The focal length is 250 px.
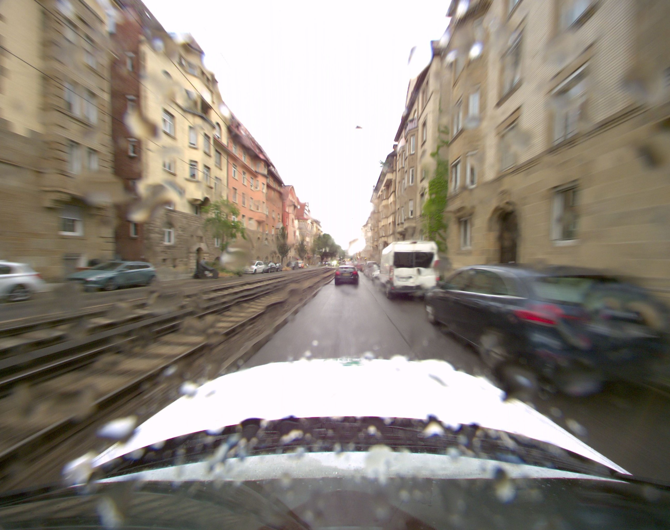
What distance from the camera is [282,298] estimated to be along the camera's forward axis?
460 inches

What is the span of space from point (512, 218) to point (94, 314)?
16469mm

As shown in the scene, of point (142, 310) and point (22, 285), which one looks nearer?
point (142, 310)

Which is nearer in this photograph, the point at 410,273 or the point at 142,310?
the point at 142,310

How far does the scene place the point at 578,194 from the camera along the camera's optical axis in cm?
731

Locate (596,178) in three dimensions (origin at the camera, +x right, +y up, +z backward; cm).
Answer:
(696, 227, -679)

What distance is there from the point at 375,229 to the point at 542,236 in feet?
168

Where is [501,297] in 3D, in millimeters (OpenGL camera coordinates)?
(2204, -458, -3425)

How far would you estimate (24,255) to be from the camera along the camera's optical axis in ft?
41.2

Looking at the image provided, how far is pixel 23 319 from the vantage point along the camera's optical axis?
5884 mm

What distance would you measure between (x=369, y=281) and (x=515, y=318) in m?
19.8

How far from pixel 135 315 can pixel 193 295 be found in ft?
13.4

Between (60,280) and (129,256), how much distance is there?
22.0 ft

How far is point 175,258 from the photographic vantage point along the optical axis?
77.6 feet

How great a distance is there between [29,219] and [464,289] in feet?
65.8

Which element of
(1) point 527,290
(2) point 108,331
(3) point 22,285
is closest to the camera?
(1) point 527,290

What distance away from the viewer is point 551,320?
288 centimetres

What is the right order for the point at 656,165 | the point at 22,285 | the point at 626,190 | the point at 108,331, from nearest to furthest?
the point at 108,331
the point at 656,165
the point at 626,190
the point at 22,285

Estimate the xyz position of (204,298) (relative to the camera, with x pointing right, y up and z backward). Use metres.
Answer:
(-6.07, -1.55, -11.23)

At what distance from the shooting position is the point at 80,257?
50.7ft

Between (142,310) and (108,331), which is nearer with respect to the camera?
(108,331)

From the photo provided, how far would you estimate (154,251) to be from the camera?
21.1m

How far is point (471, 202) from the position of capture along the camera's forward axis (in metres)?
13.3
